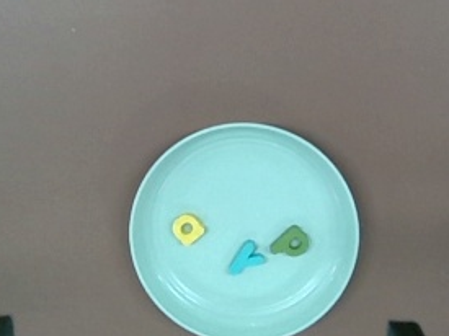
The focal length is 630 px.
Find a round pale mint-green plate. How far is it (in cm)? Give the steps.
Location: (252, 180)
Edge pixels: (129, 233), (358, 233)
Apparent span = 358 - 129 = 229 px
Physical span ≈ 19.7 cm
Depth = focal length · physical span / apparent span = 630 · 19.7 / 229 = 54.2 cm
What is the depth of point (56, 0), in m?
0.550
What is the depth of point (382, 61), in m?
0.543
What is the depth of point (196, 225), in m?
0.559
